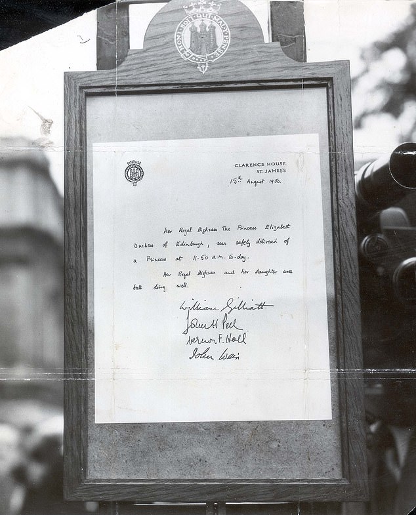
<question>I'd like the distance from the camera to the white notice paper at [210, 280]. A rough figure will do.</question>
<answer>I'd estimate 62 cm.</answer>
<question>I want to know how far point [260, 296] is from the camera. A rough figure will do.</question>
<answer>61 cm.</answer>
<question>the depth at point [227, 169]? A rough figure will do.</question>
<answer>About 62 cm.</answer>
